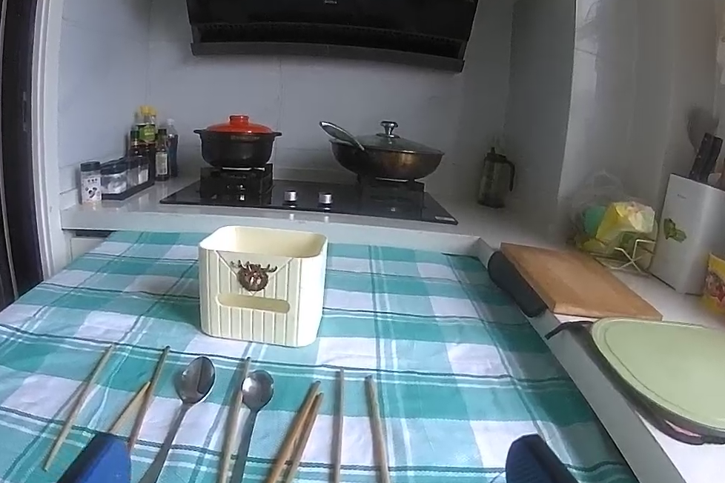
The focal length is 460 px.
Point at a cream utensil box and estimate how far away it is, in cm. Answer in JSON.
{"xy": [259, 278], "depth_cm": 57.1}
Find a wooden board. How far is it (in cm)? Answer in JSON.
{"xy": [573, 284], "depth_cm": 67.9}
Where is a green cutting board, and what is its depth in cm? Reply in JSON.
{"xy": [704, 378], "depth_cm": 42.0}
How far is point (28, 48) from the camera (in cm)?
78.9
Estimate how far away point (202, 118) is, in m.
1.466
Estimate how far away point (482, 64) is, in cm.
133.8
